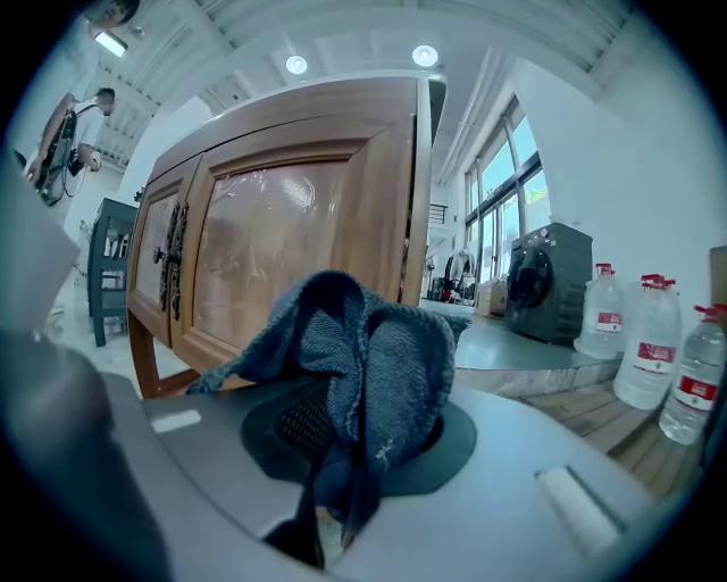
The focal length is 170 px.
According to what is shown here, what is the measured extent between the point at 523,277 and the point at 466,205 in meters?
4.796

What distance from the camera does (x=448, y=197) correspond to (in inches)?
231.95

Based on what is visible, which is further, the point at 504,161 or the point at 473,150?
the point at 473,150

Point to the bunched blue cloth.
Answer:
(375, 354)

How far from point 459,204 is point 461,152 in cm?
166.9

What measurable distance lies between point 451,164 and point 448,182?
1102 millimetres

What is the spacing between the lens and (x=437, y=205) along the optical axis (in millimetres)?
6030

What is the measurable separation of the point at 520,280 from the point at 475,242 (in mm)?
3526

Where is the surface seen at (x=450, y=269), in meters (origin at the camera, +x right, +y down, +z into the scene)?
(2.302, -0.426, 4.315)

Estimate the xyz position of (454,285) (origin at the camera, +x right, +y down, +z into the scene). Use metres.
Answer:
(2.396, 0.001, 4.246)

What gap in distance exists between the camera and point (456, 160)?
456.4 centimetres

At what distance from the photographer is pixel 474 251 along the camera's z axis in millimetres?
4132

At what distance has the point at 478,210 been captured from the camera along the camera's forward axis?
3.920 meters

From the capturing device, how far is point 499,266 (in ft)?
10.005

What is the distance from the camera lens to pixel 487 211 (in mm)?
3552

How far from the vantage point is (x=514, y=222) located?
2.622 metres

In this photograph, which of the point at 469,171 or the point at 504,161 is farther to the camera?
the point at 469,171
